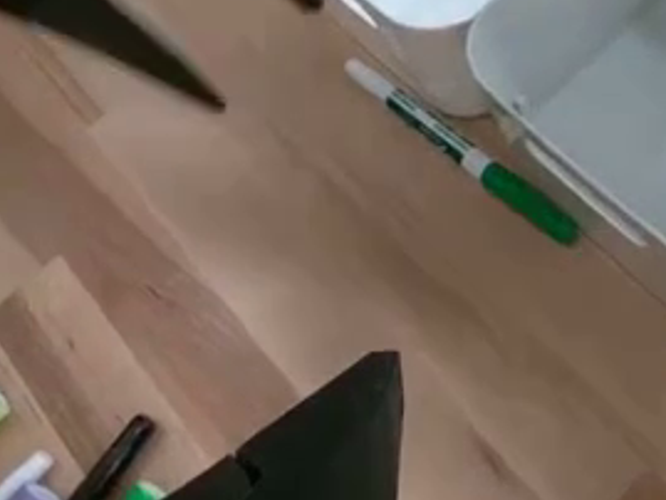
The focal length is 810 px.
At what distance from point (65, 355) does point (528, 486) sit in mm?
210

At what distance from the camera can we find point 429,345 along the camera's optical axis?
0.328m

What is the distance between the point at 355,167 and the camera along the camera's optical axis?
0.368 metres

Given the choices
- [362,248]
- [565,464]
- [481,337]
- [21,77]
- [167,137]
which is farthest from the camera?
[21,77]

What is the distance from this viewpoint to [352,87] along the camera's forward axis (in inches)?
15.11

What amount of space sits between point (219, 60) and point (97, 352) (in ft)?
0.495

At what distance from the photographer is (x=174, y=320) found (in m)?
0.368

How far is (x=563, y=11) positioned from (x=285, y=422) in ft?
0.877

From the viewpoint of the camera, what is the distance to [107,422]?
1.181 feet

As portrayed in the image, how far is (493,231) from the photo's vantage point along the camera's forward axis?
0.337 meters

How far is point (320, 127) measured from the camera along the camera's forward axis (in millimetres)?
381

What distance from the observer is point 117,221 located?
15.57 inches

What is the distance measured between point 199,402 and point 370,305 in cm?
8.2

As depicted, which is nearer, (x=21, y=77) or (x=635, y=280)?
(x=635, y=280)

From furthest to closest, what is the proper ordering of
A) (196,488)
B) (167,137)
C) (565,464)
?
(167,137) → (565,464) → (196,488)

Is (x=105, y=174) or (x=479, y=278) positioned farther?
(x=105, y=174)

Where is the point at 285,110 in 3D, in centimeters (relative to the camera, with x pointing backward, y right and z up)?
(-39.0, -2.1, 6.6)

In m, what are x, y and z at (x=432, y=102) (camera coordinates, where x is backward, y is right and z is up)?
(-0.361, 0.045, 0.066)

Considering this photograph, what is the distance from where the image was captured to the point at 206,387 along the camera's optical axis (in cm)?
35.2

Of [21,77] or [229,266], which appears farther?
[21,77]

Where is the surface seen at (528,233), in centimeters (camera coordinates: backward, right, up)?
(-33.2, 8.3, 0.7)

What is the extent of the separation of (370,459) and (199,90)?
0.164 metres
